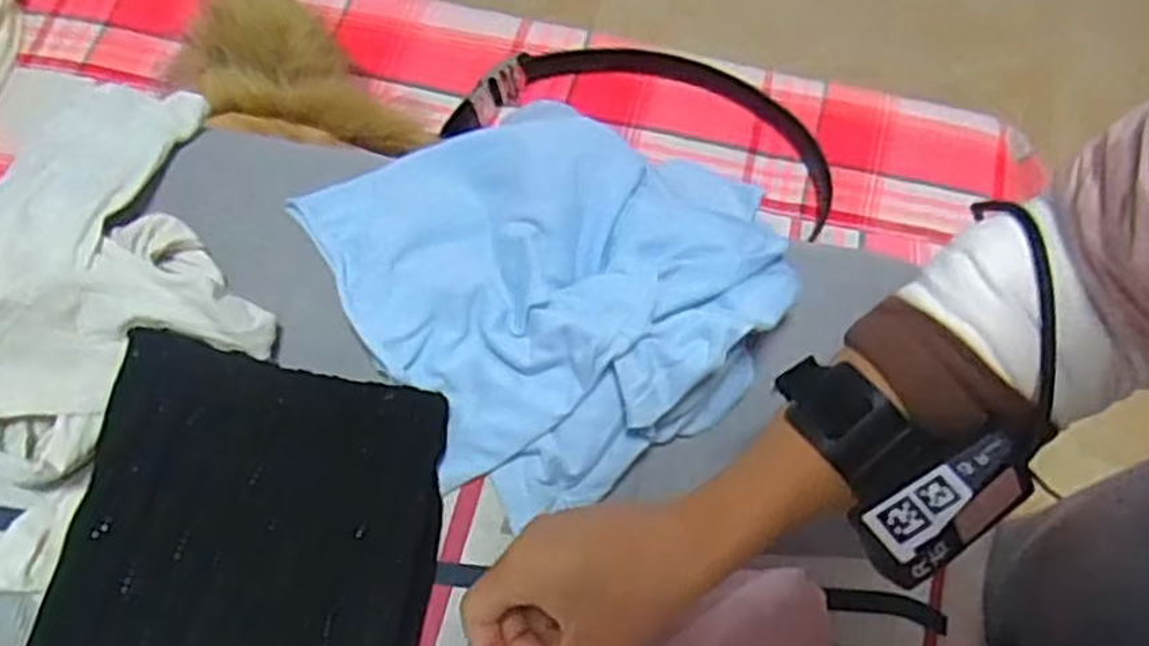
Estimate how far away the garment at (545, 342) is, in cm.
49.0
